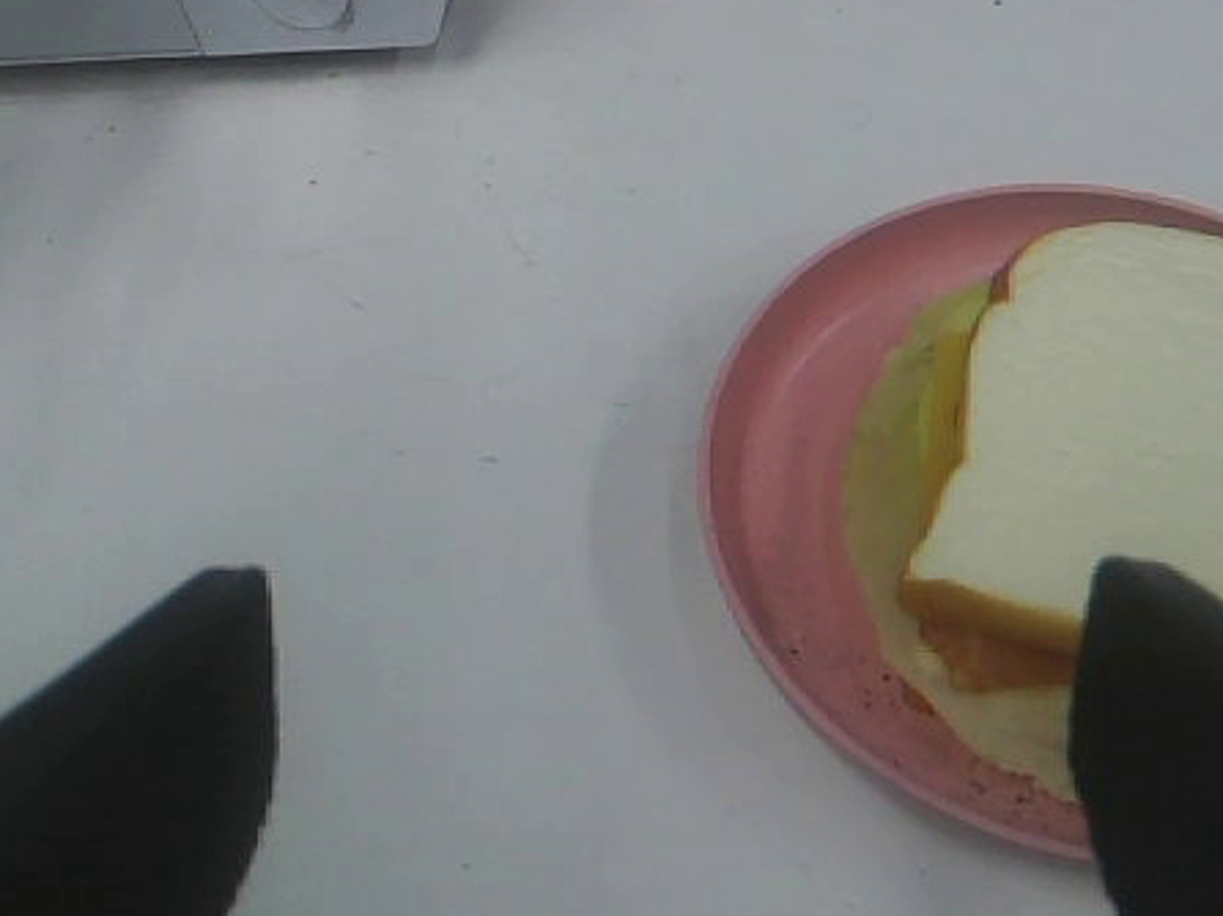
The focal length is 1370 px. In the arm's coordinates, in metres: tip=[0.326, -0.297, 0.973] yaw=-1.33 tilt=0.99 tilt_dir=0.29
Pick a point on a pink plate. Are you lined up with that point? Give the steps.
Pink plate: pixel (763, 497)
Spot straight below the gripper: below the picture
Error right in the picture ≈ 0.014 m
Error up in the picture ≈ 0.143 m
Picture right, in the arm's axes = (cos(yaw), sin(yaw)) = (cos(-1.33), sin(-1.33)) = (0.238, -0.971)
Picture up, in the arm's axes = (-sin(yaw), cos(yaw)) = (0.971, 0.238)
Move = error right · picture right + error up · picture up = 0.014 · (0.238, -0.971) + 0.143 · (0.971, 0.238) = (0.142, 0.020) m
Target = tip + move = (0.326, -0.297) + (0.142, 0.020) = (0.468, -0.277) m
Length of the move = √(0.142² + 0.020²) = 0.143 m
Lined up (within 0.02 m)? 0.143 ≥ 0.02, so no
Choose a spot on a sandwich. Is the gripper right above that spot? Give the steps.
Sandwich: pixel (1169, 445)
Spot straight below the gripper: below the picture
Error right in the picture ≈ 0.116 m
Error up in the picture ≈ 0.128 m
Picture right, in the arm's axes = (cos(yaw), sin(yaw)) = (cos(-1.33), sin(-1.33)) = (0.238, -0.971)
Picture up, in the arm's axes = (-sin(yaw), cos(yaw)) = (0.971, 0.238)
Move = error right · picture right + error up · picture up = 0.116 · (0.238, -0.971) + 0.128 · (0.971, 0.238) = (0.152, -0.082) m
Target = tip + move = (0.326, -0.297) + (0.152, -0.082) = (0.478, -0.379) m
Length of the move = √(0.152² + (-0.082)²) = 0.173 m
Lined up (within 0.02 m)? 0.173 ≥ 0.02, so no
